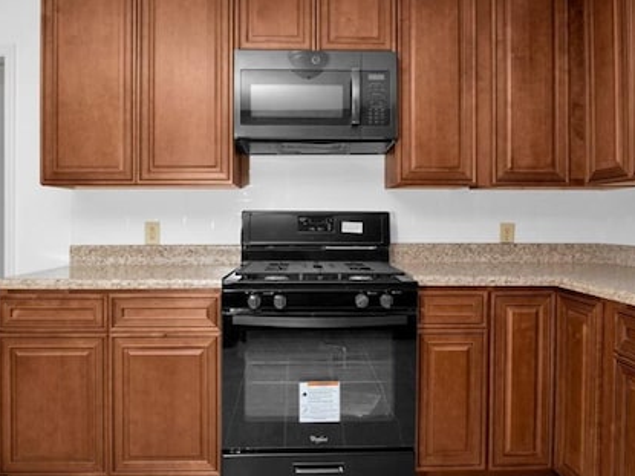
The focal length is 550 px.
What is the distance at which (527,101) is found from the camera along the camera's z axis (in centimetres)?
255

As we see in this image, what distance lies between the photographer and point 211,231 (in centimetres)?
282

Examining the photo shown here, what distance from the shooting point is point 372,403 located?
2.18 m

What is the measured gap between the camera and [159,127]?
248 cm

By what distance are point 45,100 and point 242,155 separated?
0.91 m

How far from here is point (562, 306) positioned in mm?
2224

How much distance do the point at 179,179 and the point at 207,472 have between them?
1248 mm

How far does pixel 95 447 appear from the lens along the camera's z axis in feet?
7.29

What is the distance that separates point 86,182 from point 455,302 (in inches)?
67.5

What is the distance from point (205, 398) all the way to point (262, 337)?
1.15 ft

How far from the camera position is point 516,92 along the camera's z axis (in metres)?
2.54

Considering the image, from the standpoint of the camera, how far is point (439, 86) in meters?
2.52

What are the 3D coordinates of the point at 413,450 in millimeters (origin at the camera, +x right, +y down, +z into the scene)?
(380, 837, 2183)

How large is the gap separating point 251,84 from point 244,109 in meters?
0.11

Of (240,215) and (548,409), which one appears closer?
(548,409)

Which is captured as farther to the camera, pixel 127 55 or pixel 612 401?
pixel 127 55

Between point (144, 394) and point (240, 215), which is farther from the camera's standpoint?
point (240, 215)

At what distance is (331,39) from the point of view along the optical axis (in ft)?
8.14

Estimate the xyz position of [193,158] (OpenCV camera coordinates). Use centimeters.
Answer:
(-56, -36, 249)

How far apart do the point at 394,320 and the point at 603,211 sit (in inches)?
58.1

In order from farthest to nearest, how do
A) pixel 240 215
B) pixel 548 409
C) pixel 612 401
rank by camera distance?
pixel 240 215 > pixel 548 409 > pixel 612 401

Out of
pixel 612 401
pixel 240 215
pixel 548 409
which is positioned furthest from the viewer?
pixel 240 215

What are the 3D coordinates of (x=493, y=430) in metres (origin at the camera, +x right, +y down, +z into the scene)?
(0.73, 0.79, 2.29)
